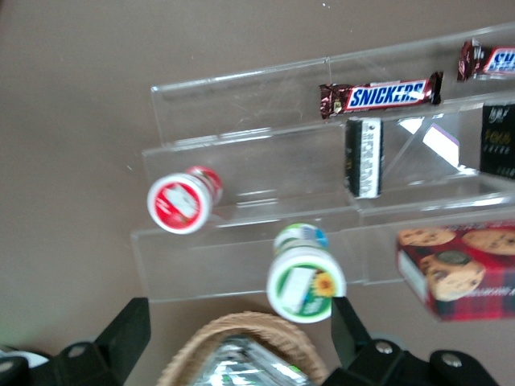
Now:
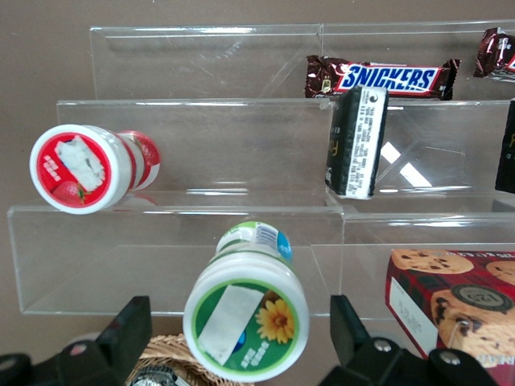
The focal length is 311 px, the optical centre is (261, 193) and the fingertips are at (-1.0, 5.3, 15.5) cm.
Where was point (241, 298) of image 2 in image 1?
[301, 274]
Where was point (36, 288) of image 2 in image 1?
[157, 284]
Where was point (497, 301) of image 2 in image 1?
[461, 259]
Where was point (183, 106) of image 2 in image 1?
[232, 143]
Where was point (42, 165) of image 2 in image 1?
[157, 205]
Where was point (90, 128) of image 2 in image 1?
[183, 176]
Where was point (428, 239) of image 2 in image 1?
[427, 217]
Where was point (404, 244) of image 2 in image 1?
[409, 223]
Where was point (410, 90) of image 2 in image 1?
[405, 101]
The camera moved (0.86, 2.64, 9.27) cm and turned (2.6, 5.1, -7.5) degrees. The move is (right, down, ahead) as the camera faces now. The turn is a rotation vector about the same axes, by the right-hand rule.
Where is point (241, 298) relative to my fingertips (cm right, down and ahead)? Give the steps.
Same point in image 1: (301, 274)
Lens distortion: small
Without the rotation = (301, 274) rotated by (-2.6, -5.1, 7.5) degrees = (262, 291)
Shift in x = 262 − 241 = 21 px
Pixels from centre = 262 − 261 = 1 px
Depth = (focal length × move right − pixels from centre × move ahead) ÷ shift = (311 × 0.86 − 1 × 9.27) ÷ 21 = (267.46 − 9.27) ÷ 21 = 258.19 ÷ 21 = 12.3 cm
Right of the camera = (x − centre x) × depth ÷ focal length = (241 − 261) × 12.3 ÷ 311 = -0.8 cm
Down from the camera = (y − centre y) × depth ÷ focal length = (298 − 193) × 12.3 ÷ 311 = 4.2 cm
From the fingertips = (right, down, depth) − fingertips = (-0.8, 4.2, 12.3) − (-1.0, 5.3, 15.5) = (0.2, -1.1, -3.2) cm
Would closing now pinch that exact spot? maybe
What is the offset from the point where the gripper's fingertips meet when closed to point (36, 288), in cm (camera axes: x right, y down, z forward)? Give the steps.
Same point in image 1: (157, 284)
Lens distortion: small
Without the rotation = (157, 284) rotated by (-2.6, -5.1, 7.5) degrees = (111, 286)
Shift in x = 111 − 36 = 75 px
Pixels from centre = 111 − 261 = -150 px
Depth = (focal length × move right − pixels from centre × move ahead) ÷ shift = (311 × 0.86 − (-150) × 9.27) ÷ 75 = (267.46 − (-1390.5)) ÷ 75 = 1657.96 ÷ 75 = 22.1 cm
Right of the camera ≈ -16.2 cm
Down from the camera ≈ 6.8 cm
From the fingertips = (right, down, depth) − fingertips = (-16.2, 6.8, 22.1) − (-1.0, 5.3, 15.5) = (-15.2, 1.5, 6.6) cm
Would closing now pinch that exact spot? no
